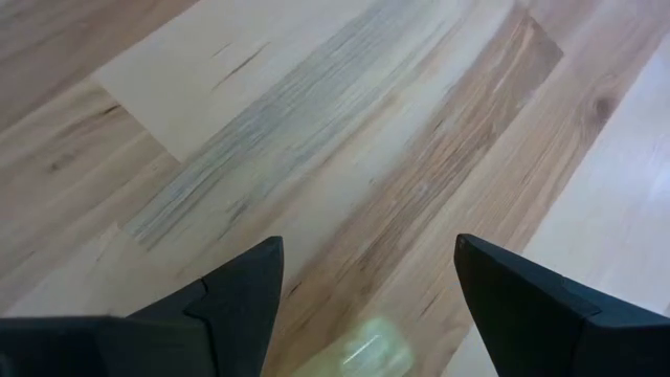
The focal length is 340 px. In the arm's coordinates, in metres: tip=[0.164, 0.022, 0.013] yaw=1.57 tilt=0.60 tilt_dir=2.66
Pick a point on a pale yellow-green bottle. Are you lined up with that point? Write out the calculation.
Pale yellow-green bottle: at (371, 352)
Going straight down, the gripper lands at: (344, 251)
Gap right in the image ≈ 0.011 m
Gap up in the image ≈ -0.039 m
Image right, in the arm's axes = (cos(yaw), sin(yaw)) = (cos(1.57), sin(1.57)) = (0.001, 1.000)
Image up, in the arm's axes = (-sin(yaw), cos(yaw)) = (-1.000, 0.001)
Move = gap right · image right + gap up · image up = 0.011 · (0.001, 1.000) + (-0.039) · (-1.000, 0.001) = (0.039, 0.011) m
Goal = tip + move = (0.164, 0.022) + (0.039, 0.011) = (0.203, 0.033) m
Distance to move = √(0.039² + 0.011²) = 0.041 m
Lined up (within 0.02 m)? 0.041 ≥ 0.02, so no
